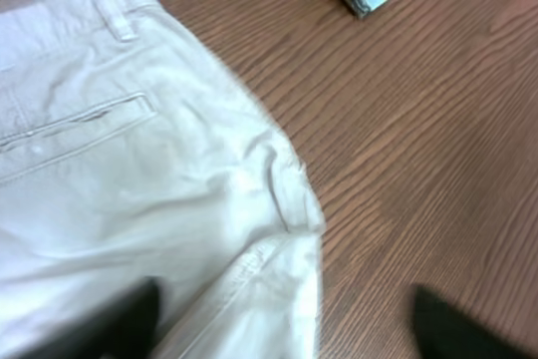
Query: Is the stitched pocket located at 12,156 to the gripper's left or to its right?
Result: left
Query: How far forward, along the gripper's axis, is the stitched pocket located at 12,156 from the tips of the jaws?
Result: 0.113 m
